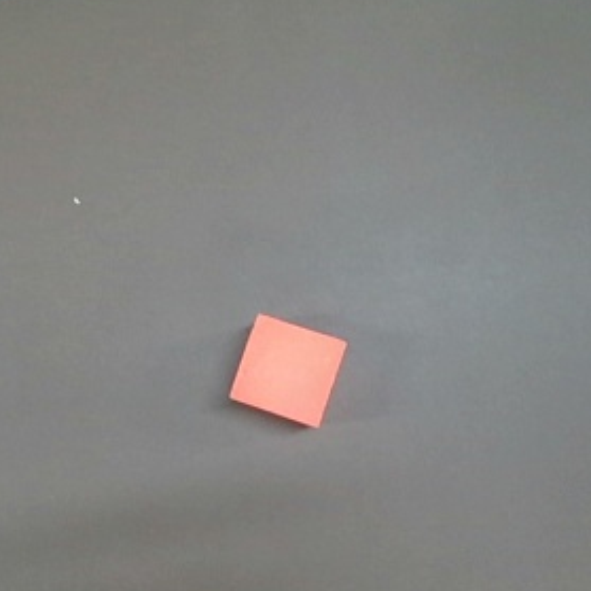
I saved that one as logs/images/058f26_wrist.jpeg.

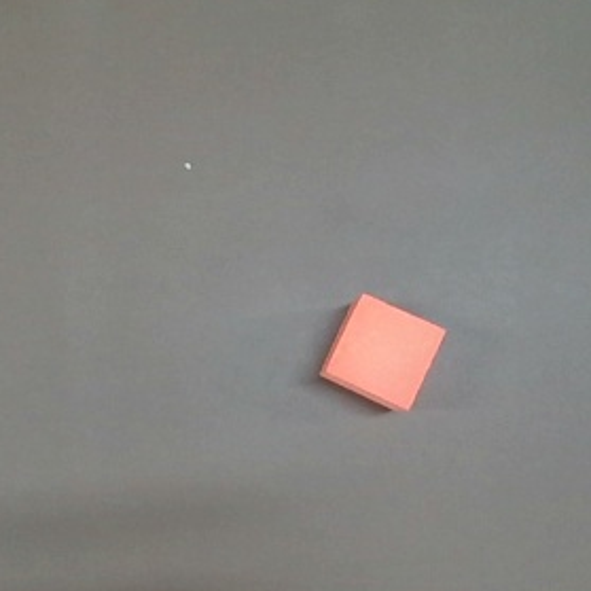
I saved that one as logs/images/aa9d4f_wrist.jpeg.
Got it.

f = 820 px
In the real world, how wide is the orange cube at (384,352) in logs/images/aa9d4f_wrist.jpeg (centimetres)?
6.8cm

